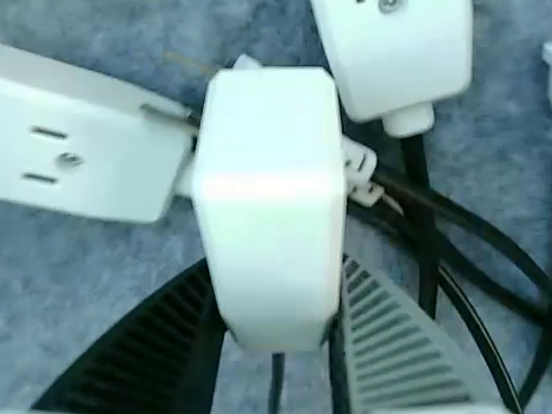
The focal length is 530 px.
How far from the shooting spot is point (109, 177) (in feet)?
0.38

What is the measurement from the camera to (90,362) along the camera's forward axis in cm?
9.1

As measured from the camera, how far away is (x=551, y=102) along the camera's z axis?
12.6 centimetres

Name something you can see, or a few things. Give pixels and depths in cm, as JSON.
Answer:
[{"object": "outlet socket", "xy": [53, 138], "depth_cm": 10.9}, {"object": "white plug", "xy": [270, 204], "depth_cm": 8.3}]

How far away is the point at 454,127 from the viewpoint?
135mm

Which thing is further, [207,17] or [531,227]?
[531,227]

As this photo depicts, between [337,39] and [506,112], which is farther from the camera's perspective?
[506,112]

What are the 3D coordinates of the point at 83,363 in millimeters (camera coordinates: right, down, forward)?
(-32, 26, 90)

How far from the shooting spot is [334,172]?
0.08 metres

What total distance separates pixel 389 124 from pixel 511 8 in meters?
0.04

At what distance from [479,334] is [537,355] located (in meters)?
0.04

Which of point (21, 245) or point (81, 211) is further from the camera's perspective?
point (21, 245)

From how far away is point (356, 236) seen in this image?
152mm

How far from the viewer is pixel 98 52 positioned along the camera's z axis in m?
0.12

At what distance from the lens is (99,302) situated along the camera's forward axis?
0.532ft

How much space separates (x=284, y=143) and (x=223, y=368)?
113 mm

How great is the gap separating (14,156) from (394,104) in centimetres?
8.0

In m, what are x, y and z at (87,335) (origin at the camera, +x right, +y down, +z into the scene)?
(-0.059, 0.040, 0.169)
